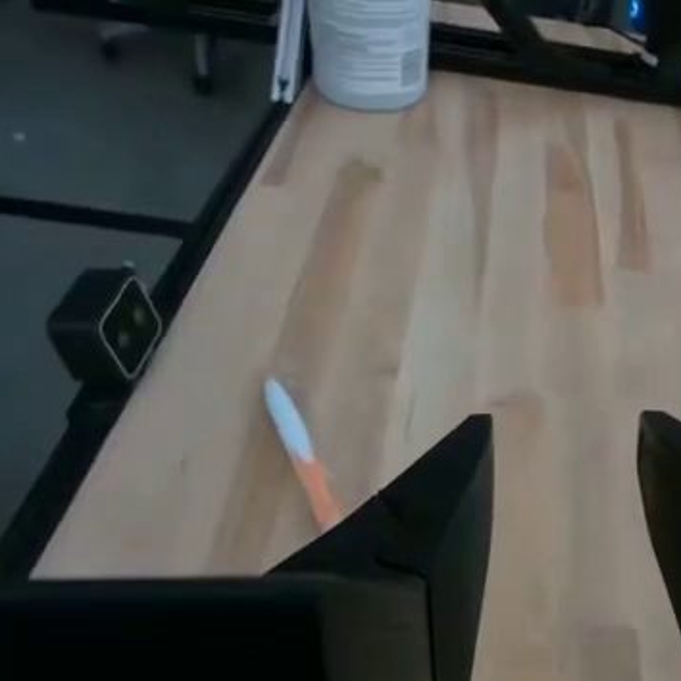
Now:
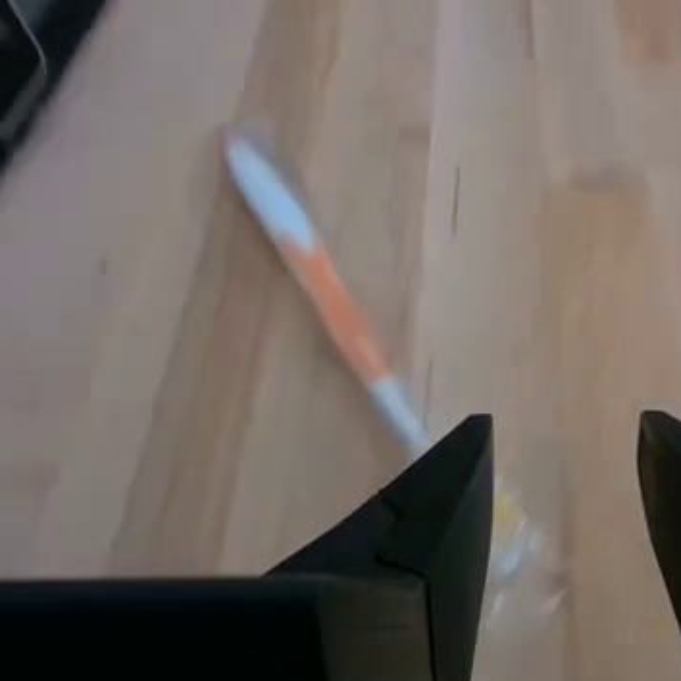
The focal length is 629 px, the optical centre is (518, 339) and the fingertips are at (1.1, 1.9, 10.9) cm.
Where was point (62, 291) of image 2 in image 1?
[158, 481]
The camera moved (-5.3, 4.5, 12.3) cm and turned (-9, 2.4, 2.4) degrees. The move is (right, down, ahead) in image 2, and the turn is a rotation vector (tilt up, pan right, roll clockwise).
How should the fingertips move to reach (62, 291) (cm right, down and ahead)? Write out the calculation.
In image 1: (158, 481)
Lens distortion: small
Without the rotation = (158, 481) rotated by (9, -2.4, -2.4) degrees = (136, 398)
Disparity in y = 398 − 291 = 107 px
Pixels from centre = 398 − 339 = 59 px
Depth = (focal length × move down − pixels from centre × move ahead) / disparity = (629 × 4.5 − 59 × 12.3) / 107 = (2830.5 − 725.7) / 107 = 2104.8 / 107 = 19.7 cm
Right of the camera ≈ -14.5 cm
Down from the camera ≈ -1.5 cm
Offset = (right, down, depth) − fingertips = (-14.5, -1.5, 19.7) − (1.1, 1.9, 10.9) = (-15.6, -3.4, 8.8) cm
Between the fingers? no
